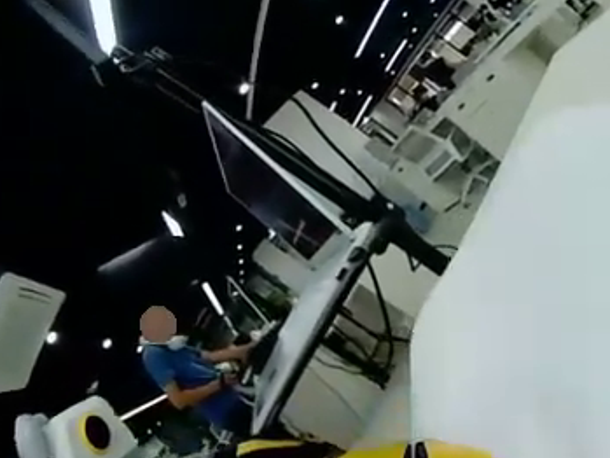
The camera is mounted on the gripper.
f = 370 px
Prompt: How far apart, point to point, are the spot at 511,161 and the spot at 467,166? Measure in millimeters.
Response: ~2670 mm.

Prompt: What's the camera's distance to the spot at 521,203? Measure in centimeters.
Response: ~38.6 cm.

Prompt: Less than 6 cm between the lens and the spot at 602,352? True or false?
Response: False.

